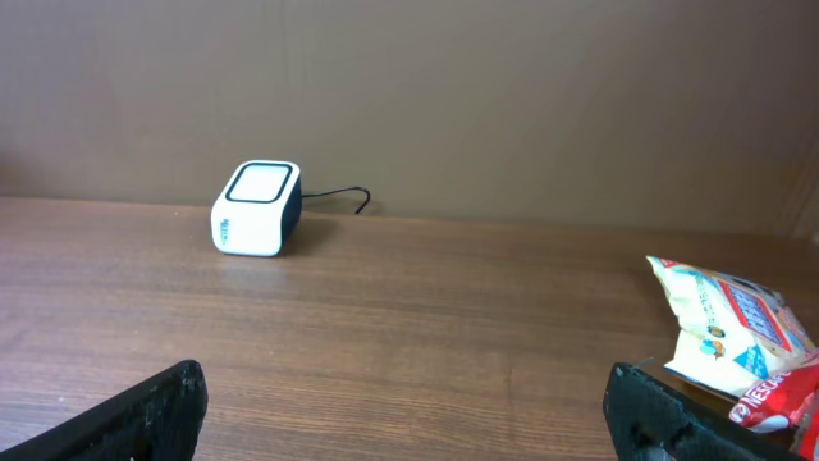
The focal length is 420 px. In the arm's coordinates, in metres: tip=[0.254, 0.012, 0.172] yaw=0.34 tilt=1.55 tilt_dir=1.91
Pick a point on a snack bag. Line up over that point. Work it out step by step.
Snack bag: at (744, 341)
Where the gripper would land: below the picture
Offset right in the picture ≈ 0.276 m
Offset up in the picture ≈ 0.191 m
Picture right, in the arm's axes = (cos(yaw), sin(yaw)) = (cos(0.34), sin(0.34)) = (0.943, 0.333)
Picture up, in the arm's axes = (-sin(yaw), cos(yaw)) = (-0.333, 0.943)
Move = offset right × picture right + offset up × picture up = 0.276 × (0.943, 0.333) + 0.191 × (-0.333, 0.943) = (0.197, 0.272) m
Target = tip + move = (0.254, 0.012) + (0.197, 0.272) = (0.451, 0.284) m
Distance to move = √(0.197² + 0.272²) = 0.336 m
Lined up to begin with (within 0.02 m)? 0.336 ≥ 0.02, so no
